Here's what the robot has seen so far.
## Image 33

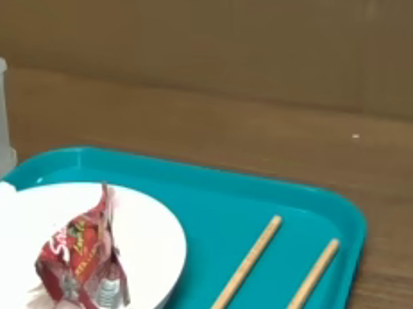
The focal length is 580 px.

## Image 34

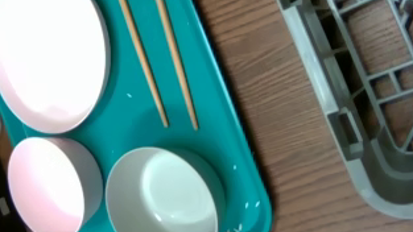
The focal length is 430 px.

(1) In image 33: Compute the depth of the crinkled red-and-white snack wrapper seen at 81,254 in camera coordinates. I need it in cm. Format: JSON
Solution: {"value_cm": 35.1}
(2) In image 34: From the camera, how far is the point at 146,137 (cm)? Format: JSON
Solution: {"value_cm": 43.8}
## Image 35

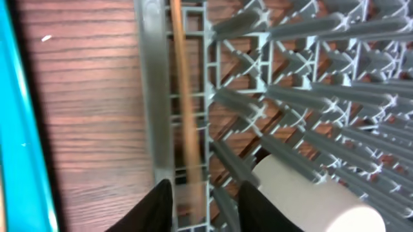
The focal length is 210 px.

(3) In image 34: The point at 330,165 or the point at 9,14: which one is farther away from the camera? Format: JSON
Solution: {"value": "point at 9,14"}
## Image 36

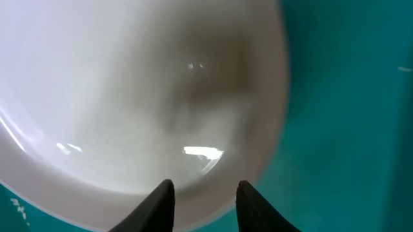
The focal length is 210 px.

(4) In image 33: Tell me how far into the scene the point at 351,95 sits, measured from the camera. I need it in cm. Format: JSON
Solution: {"value_cm": 62.3}
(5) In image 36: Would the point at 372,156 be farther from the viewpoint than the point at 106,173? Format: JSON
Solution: {"value": false}
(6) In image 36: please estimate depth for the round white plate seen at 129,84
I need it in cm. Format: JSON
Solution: {"value_cm": 10.8}
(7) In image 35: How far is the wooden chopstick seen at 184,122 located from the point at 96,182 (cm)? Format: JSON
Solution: {"value_cm": 10.5}
